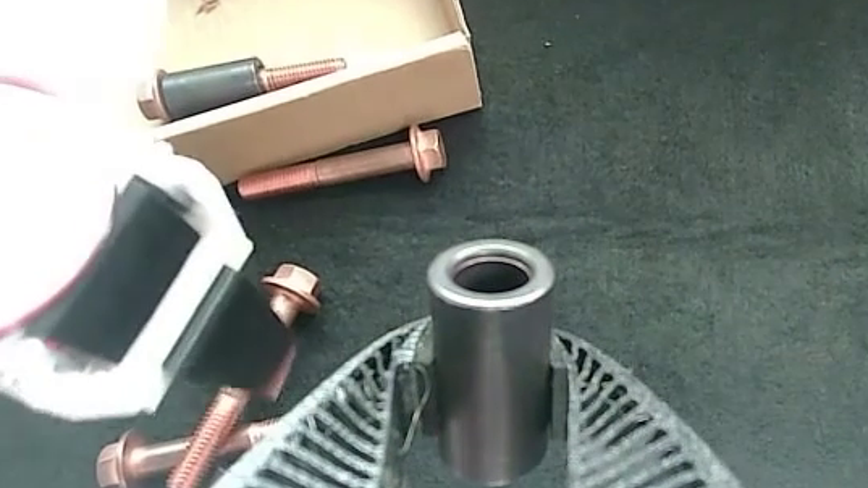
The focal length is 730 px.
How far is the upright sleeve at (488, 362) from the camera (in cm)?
12.0
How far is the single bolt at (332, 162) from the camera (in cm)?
27.6
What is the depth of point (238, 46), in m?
0.29
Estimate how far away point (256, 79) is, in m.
0.27
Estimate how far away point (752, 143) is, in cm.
27.2
